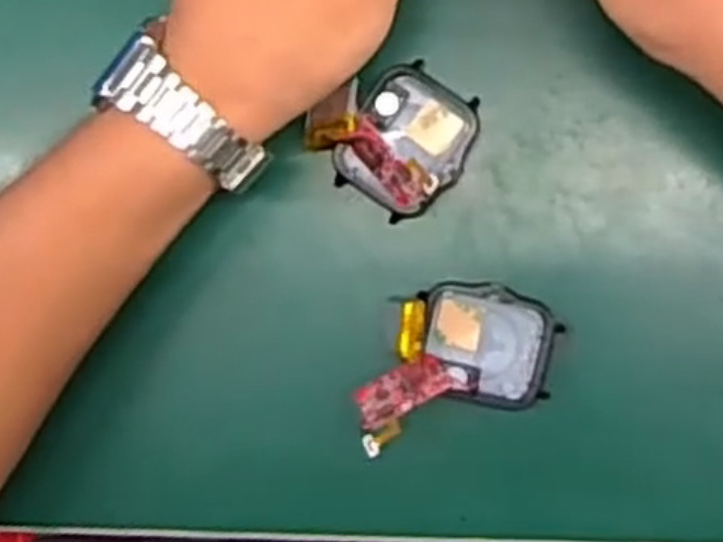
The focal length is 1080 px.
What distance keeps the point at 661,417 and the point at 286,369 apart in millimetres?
129

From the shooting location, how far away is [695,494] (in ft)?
1.186

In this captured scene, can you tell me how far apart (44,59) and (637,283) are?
0.226 m

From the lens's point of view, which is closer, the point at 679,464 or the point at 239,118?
the point at 239,118

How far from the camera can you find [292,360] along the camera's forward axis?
37.9cm

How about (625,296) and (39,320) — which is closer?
(39,320)

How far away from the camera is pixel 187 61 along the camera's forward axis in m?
0.311

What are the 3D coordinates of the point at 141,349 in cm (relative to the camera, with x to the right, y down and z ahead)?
(-7.7, 2.7, 37.3)

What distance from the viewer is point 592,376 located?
0.364 metres

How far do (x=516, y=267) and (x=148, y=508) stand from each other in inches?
6.03

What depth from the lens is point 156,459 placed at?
14.80 inches

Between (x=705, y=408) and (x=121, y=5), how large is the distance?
0.824 feet

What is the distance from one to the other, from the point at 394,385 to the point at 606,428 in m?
0.074

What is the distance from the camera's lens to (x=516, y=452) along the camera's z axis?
0.365 metres

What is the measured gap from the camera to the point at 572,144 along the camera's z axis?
36.1 centimetres

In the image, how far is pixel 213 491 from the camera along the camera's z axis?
378 mm

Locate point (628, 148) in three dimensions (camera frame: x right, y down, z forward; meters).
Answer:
(0.089, -0.041, 0.361)

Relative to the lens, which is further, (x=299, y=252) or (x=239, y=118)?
(x=299, y=252)

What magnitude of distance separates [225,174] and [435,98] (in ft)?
0.264

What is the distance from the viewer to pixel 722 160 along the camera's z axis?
0.358m

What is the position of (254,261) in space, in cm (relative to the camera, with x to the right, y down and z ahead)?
(-3.7, -0.3, 37.5)
